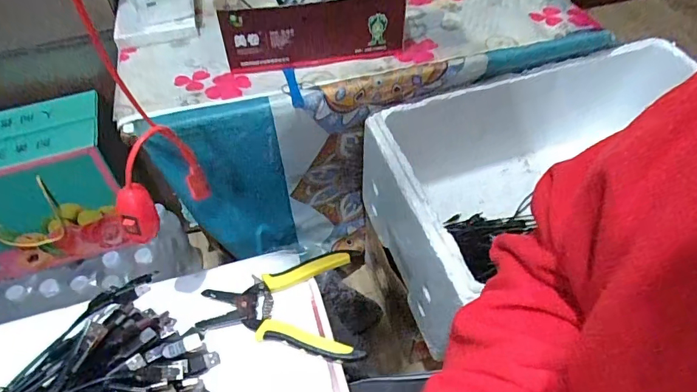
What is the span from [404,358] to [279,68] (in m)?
0.581

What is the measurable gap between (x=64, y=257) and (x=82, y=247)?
0.039 m

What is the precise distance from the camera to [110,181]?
71.8 centimetres

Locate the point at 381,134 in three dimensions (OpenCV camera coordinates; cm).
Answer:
(4.7, -8.8, 66.9)

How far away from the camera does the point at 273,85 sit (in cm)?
63.4

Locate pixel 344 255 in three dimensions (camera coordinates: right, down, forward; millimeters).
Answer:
(-5, 61, 456)

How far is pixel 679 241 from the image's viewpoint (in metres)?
0.229

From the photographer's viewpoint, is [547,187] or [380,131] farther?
[380,131]

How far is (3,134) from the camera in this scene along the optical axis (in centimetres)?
68.5

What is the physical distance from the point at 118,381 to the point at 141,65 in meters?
0.488

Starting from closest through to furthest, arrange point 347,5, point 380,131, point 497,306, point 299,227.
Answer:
point 497,306 → point 347,5 → point 380,131 → point 299,227

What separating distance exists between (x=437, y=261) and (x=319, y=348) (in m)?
0.221

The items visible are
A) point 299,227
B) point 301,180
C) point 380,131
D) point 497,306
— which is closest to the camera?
point 497,306

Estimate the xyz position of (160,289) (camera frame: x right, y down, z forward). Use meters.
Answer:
(-0.193, 0.096, 0.448)

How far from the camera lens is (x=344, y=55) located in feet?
2.173

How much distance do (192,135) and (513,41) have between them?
1.579ft

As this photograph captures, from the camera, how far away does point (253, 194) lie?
2.451 feet

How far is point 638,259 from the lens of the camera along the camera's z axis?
0.802 ft

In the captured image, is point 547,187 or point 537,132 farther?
point 537,132

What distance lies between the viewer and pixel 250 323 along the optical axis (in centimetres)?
41.1

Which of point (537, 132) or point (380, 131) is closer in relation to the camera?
point (380, 131)

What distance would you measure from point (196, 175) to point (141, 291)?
14.0cm

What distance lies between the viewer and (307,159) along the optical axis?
727mm
